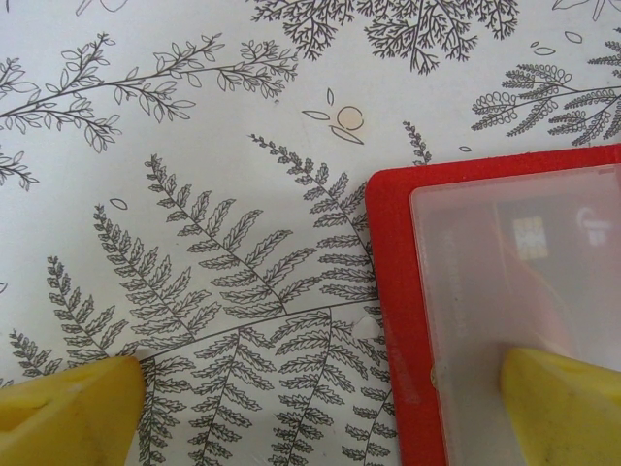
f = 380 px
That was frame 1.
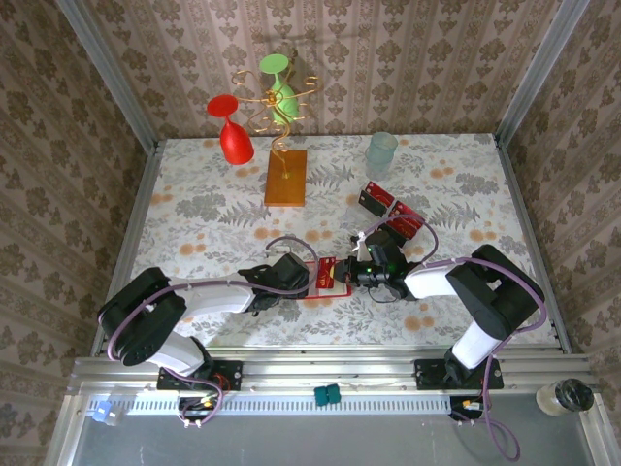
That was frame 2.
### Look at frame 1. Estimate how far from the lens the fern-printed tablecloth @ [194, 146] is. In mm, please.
The distance from the camera to the fern-printed tablecloth @ [194, 146] is 105 mm.

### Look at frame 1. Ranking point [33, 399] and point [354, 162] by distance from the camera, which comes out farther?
Depth comparison of point [33, 399] and point [354, 162]: the farther is point [354, 162].

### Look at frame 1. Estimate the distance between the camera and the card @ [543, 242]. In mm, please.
Looking through the camera, the card @ [543, 242] is about 101 mm away.

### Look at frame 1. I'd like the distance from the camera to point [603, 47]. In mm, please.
Along the camera's viewing axis, point [603, 47] is 112 mm out.

